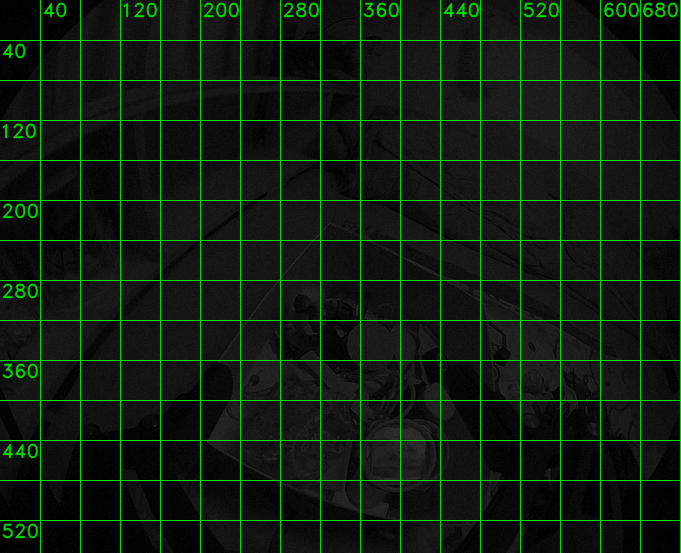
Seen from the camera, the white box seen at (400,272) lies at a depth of 36.2 centimeters.
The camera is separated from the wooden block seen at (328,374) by 26.5 centimeters.
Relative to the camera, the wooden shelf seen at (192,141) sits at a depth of 53.8 centimeters.
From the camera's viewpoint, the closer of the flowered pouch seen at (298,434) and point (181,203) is the flowered pouch seen at (298,434).
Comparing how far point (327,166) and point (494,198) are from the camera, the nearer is point (494,198).
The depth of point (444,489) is 20.6 centimeters.
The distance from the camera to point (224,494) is 18.3 centimeters.
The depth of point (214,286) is 38.9 centimeters.
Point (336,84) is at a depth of 65.2 centimeters.
